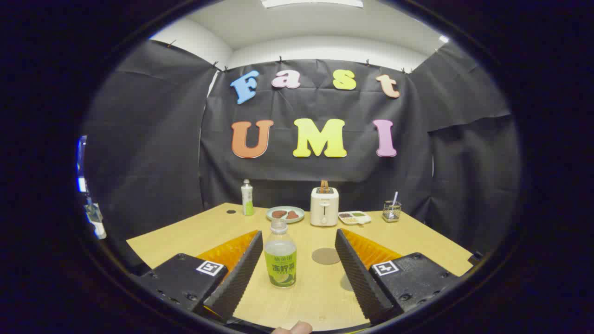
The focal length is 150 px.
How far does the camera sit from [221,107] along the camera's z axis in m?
0.966

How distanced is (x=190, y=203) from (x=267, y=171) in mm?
636

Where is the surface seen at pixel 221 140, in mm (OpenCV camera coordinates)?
(-589, -251, 966)

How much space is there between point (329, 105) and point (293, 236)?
0.991m

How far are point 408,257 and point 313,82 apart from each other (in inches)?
49.93

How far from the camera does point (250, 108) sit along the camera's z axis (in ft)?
3.294

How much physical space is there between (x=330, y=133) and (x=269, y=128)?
16.65 inches

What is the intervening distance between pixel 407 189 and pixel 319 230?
802mm

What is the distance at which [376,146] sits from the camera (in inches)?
37.35

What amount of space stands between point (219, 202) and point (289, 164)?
0.623 meters

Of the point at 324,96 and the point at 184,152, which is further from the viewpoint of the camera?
the point at 324,96

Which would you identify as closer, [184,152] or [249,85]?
[184,152]

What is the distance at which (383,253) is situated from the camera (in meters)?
0.084

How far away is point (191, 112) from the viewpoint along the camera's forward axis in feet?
2.606

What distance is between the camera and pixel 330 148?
3.196 ft

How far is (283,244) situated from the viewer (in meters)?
0.226

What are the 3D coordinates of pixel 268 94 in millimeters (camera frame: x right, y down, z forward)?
(-255, -674, 1001)

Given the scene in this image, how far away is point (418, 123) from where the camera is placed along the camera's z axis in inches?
35.91

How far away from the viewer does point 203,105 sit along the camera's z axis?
0.887m

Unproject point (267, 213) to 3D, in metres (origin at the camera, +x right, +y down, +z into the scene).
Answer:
(-0.182, 0.270, 0.775)
